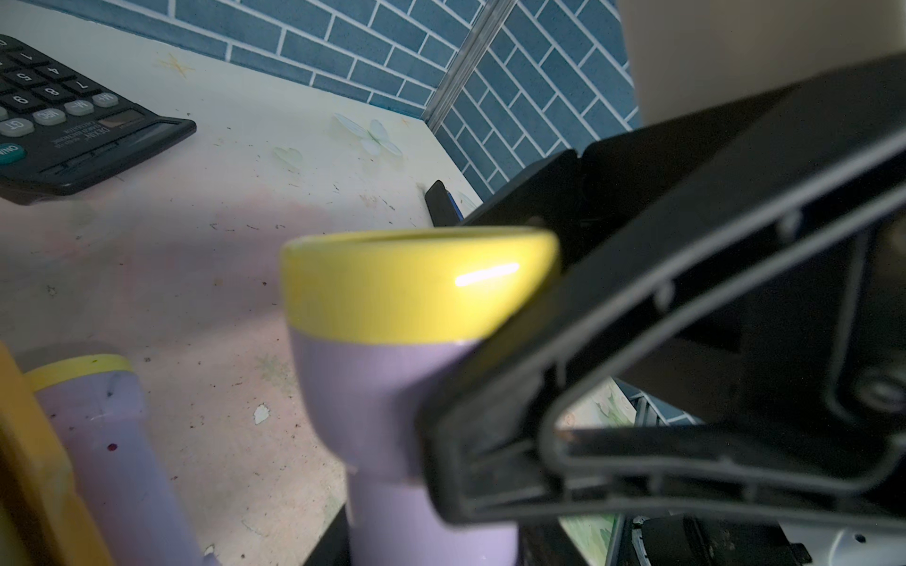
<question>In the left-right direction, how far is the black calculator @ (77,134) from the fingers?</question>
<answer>247 millimetres left.</answer>
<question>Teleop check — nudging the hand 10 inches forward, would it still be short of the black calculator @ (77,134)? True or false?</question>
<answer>False.</answer>
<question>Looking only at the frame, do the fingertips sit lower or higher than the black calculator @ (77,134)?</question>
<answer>Lower.</answer>
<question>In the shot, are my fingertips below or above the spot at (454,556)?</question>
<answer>Above.</answer>
